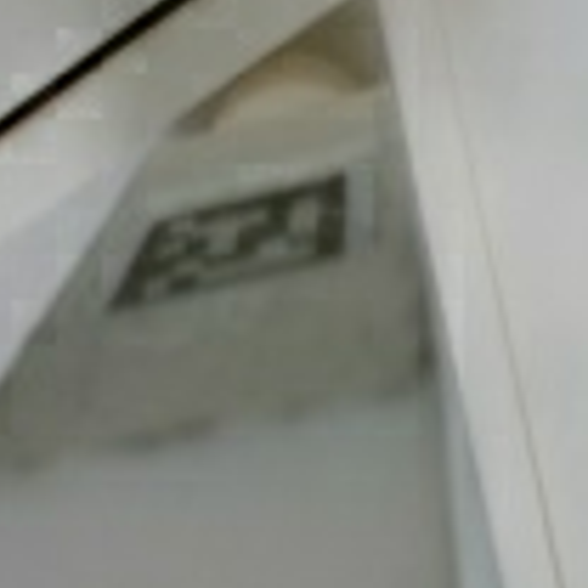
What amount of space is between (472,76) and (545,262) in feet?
0.052

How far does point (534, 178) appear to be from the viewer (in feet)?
0.358

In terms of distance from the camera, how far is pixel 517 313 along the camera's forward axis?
112 mm

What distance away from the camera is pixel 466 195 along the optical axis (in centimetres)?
11.1

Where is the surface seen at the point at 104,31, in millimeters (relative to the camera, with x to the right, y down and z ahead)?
(-24, -19, 110)

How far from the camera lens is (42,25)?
110 millimetres

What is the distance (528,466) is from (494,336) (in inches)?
0.43

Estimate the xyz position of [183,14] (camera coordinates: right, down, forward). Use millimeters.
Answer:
(-14, -20, 110)

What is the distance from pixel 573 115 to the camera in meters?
0.108

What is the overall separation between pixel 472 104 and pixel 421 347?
0.185 feet

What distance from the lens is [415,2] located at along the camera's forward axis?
107 mm

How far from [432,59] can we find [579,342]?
27 mm

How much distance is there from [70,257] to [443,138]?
6.4 centimetres

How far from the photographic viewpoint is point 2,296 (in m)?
0.144

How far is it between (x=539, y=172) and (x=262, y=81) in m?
0.034

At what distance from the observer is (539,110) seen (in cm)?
10.8

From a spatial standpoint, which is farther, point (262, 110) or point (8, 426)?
point (262, 110)

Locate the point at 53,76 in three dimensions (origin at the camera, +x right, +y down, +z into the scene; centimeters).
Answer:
(-3.1, -1.6, 11.2)

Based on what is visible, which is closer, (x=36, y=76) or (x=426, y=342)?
(x=426, y=342)

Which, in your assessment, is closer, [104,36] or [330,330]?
[330,330]

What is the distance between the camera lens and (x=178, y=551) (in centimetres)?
5.3
